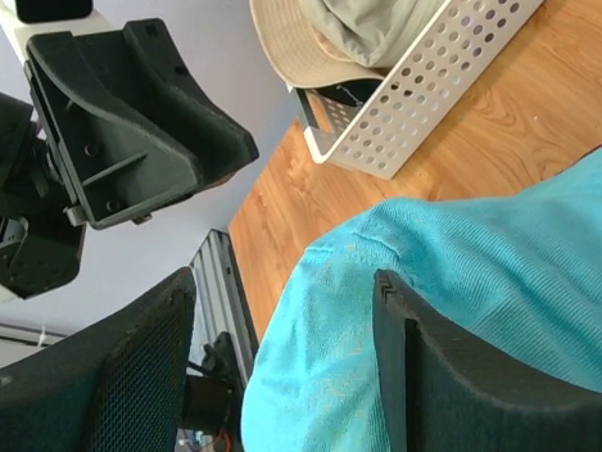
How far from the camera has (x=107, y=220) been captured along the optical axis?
0.274 metres

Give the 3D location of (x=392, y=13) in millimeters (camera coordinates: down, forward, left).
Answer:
(-207, 528, -89)

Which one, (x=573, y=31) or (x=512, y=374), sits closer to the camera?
(x=512, y=374)

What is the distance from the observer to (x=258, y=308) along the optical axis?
0.703 m

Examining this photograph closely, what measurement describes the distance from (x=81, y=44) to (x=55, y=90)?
0.107 ft

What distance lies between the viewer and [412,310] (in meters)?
0.111

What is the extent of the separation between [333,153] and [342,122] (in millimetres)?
82

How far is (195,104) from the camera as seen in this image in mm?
266

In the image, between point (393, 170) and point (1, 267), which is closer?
point (1, 267)

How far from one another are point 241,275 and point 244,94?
10.00 inches

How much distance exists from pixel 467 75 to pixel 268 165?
0.377 meters

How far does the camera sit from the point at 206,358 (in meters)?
0.751

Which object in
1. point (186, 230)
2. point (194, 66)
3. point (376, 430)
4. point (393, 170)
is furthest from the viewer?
point (186, 230)

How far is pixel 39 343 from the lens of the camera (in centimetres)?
86.7

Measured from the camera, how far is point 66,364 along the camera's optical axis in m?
0.083

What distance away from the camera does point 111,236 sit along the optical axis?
0.871 meters

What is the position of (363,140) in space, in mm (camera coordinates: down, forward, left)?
(-79, 506, -58)

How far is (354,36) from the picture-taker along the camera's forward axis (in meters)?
0.543

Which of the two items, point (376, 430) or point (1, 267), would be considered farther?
point (1, 267)

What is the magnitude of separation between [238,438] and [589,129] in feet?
1.576

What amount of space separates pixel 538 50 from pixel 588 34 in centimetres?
4.2

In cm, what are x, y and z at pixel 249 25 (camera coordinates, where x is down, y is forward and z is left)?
(-26.3, 71.6, 6.7)

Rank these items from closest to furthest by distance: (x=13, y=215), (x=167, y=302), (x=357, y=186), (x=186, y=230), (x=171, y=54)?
(x=167, y=302) < (x=171, y=54) < (x=13, y=215) < (x=357, y=186) < (x=186, y=230)
